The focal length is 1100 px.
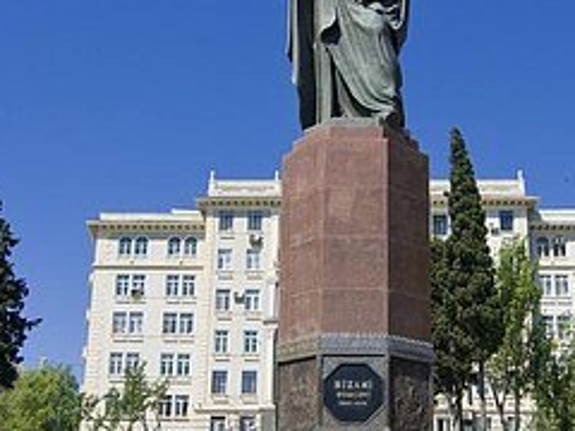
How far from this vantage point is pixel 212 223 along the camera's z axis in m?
77.2

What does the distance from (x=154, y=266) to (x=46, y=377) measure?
13.6 m

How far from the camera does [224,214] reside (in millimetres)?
77299

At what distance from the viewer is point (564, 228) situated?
253ft

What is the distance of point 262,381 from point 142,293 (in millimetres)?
11914

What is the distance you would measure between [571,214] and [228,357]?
2627 cm

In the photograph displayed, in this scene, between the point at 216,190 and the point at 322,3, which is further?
the point at 216,190

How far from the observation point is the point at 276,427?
14.9m

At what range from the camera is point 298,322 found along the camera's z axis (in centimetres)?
1491

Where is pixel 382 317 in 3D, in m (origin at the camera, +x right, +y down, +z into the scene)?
(1.26, 1.36, 14.49)

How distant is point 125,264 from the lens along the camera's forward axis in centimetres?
7920

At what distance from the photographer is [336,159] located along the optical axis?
1535cm

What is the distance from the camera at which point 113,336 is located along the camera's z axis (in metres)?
77.2

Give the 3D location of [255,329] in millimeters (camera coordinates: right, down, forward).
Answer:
(-2171, 7747, 74393)

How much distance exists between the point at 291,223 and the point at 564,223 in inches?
2529

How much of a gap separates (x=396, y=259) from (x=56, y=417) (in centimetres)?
5466

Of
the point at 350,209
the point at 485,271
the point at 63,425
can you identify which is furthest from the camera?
the point at 63,425

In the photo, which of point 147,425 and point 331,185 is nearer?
point 331,185

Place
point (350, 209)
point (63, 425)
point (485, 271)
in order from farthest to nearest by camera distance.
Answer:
point (63, 425) > point (485, 271) > point (350, 209)

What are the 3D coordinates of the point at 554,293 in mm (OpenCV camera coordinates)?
(18711, 5448, 75719)

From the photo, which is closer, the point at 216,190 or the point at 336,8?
the point at 336,8

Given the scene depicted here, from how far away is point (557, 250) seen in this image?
77183mm

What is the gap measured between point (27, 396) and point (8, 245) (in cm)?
1827
